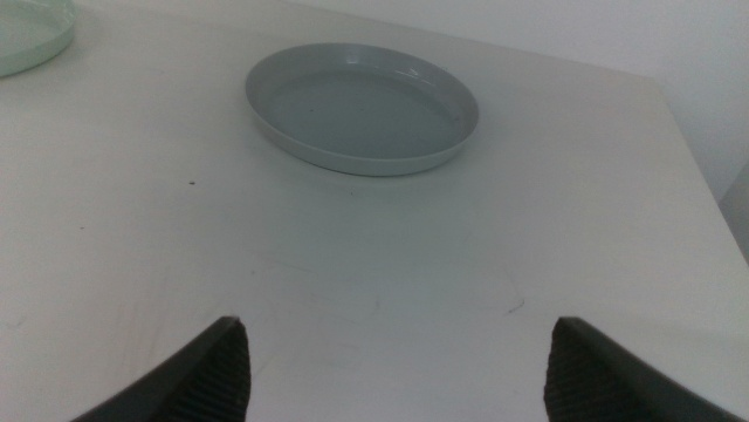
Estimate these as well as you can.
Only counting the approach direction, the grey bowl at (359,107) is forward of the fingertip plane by 34.1 cm.
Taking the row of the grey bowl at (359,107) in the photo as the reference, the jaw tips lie below it.
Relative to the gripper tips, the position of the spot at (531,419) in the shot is lower.
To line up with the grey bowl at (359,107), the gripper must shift left.
